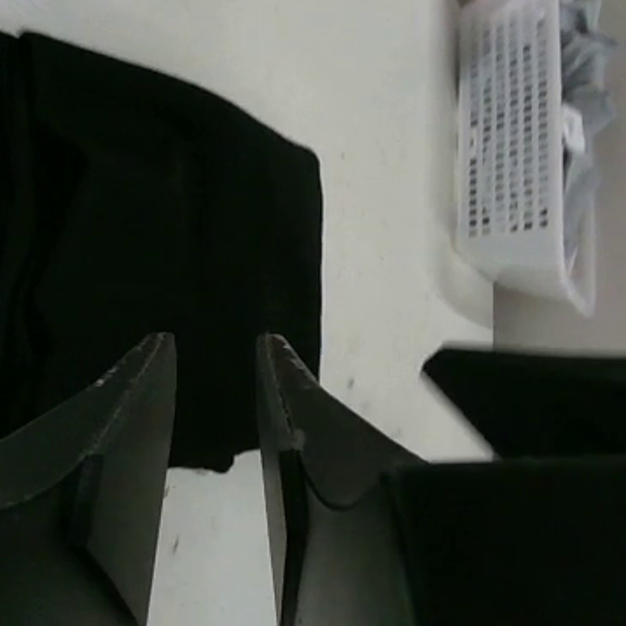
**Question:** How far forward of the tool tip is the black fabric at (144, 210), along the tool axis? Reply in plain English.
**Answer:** The axial distance from the jaws to the black fabric at (144, 210) is 11.9 centimeters.

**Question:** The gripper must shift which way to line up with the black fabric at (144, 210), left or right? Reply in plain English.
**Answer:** For alignment with the black fabric at (144, 210), the direction of travel is left.

